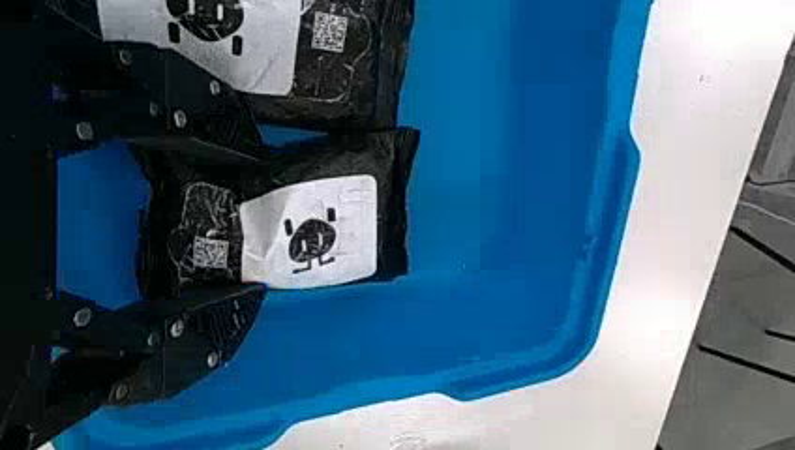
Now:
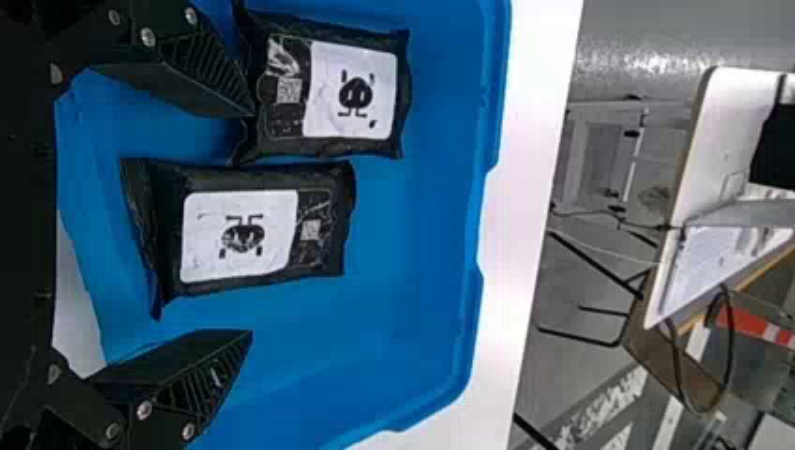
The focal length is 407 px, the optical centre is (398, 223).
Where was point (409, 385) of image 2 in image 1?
[491, 336]
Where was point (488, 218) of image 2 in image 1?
[653, 105]
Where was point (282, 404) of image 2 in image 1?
[297, 324]
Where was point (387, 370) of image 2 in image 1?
[459, 309]
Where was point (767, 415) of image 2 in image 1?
out of view
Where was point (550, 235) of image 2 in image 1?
[730, 228]
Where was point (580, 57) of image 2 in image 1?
out of view
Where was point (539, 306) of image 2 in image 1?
[705, 322]
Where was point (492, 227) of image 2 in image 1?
[658, 123]
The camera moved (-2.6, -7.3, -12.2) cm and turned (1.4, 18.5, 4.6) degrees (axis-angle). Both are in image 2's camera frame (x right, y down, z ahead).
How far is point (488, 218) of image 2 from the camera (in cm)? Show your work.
Match in image 1: (653, 105)
Lens distortion: small
Corrected for the turn = (653, 105) rotated by (-1.4, -18.5, -4.6) degrees = (487, 117)
Parallax in y = 117 − 218 = -101 px
Pixels from centre = 117 − 223 = -106 px
Depth = (focal length × move down − pixels from centre × move ahead) ÷ parallax = (407 × (-7.3) − (-106) × (-12.2)) ÷ (-101) = (-2971.1 − 1293.2) ÷ (-101) = -4264.3 ÷ (-101) = 42.2 cm
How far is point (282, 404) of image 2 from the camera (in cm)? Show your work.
Match in image 1: (297, 324)
Lens distortion: small
Corrected for the turn = (297, 324) rotated by (-1.4, -18.5, -4.6) degrees = (149, 365)
Parallax in x = 149 − 282 = -133 px
Pixels from centre = 149 − 398 = -249 px
Depth = (focal length × move right − pixels from centre × move ahead) ÷ parallax = (407 × (-2.6) − (-249) × (-12.2)) ÷ (-133) = (-1058.2 − 3037.8) ÷ (-133) = -4096 ÷ (-133) = 30.8 cm
